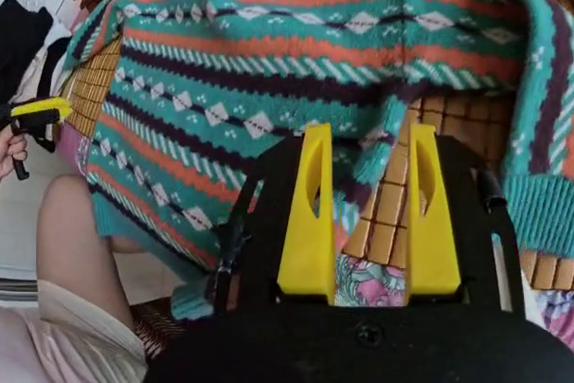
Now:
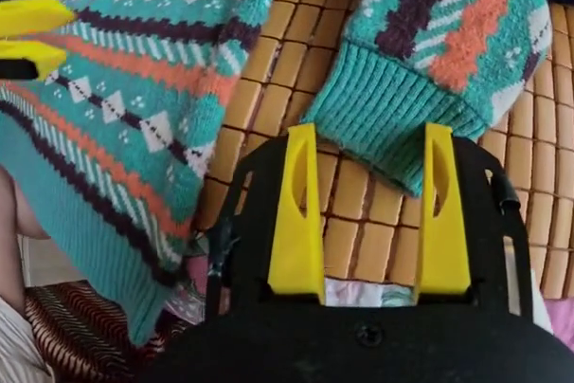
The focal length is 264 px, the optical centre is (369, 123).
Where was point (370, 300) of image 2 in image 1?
hidden
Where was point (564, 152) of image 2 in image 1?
out of view
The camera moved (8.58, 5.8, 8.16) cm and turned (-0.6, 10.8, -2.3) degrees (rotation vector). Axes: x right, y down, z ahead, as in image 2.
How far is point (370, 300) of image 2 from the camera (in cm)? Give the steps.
In image 1: hidden, so can't triangulate
Depth by eye ≈ 17.3 cm
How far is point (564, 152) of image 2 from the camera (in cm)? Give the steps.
In image 1: out of view, so can't triangulate
Depth by eye ≈ 20.1 cm
